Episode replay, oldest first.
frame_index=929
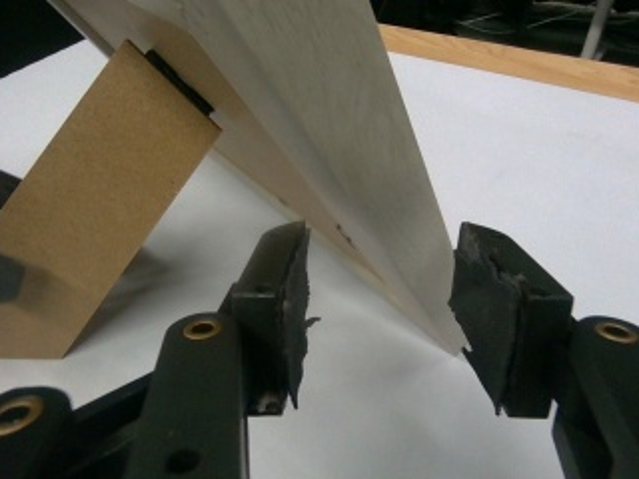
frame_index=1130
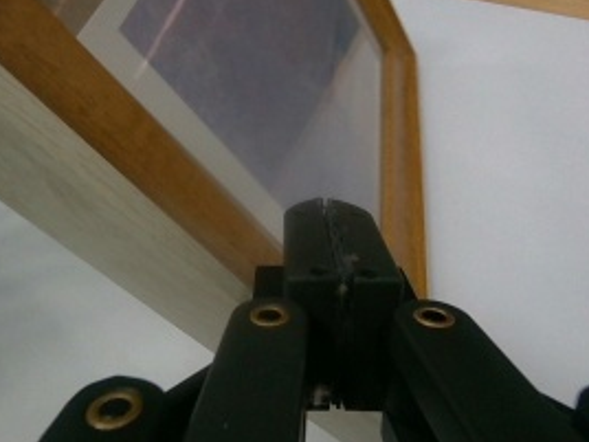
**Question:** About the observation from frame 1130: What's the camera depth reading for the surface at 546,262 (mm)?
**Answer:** approximately 210 millimetres

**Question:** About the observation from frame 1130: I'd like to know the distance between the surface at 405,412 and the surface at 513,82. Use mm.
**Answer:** approximately 279 millimetres

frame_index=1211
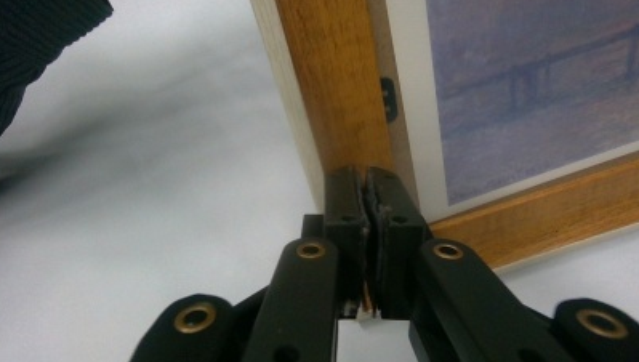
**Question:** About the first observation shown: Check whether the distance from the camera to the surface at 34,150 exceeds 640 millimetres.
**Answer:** no

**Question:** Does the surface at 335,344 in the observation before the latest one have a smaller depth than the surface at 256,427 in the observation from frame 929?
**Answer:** yes

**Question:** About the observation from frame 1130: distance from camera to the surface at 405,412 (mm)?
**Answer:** approximately 72 millimetres

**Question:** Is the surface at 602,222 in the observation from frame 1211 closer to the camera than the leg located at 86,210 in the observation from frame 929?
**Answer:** yes

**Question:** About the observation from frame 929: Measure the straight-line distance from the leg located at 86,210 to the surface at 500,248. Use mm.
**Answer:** approximately 159 millimetres

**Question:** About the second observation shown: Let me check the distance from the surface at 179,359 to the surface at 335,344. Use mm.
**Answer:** approximately 145 millimetres

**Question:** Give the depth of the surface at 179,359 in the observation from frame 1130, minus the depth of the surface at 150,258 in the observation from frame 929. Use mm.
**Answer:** -66 millimetres

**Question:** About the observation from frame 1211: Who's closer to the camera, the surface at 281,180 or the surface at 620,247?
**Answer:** the surface at 620,247

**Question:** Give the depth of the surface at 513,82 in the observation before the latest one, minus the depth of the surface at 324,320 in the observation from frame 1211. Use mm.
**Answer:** 245 millimetres

